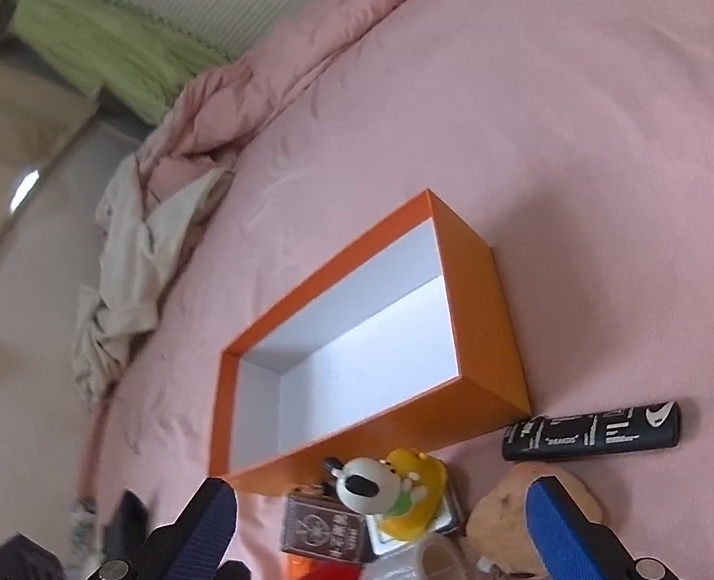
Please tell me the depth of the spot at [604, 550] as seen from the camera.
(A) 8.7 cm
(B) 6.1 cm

(B)

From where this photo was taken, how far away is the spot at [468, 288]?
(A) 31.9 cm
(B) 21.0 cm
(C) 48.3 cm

(B)

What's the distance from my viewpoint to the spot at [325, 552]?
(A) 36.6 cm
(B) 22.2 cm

(B)

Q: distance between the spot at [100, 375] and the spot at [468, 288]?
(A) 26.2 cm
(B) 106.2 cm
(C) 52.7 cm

(B)

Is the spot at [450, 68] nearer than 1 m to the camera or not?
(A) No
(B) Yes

(B)

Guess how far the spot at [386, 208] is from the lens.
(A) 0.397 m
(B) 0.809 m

(A)

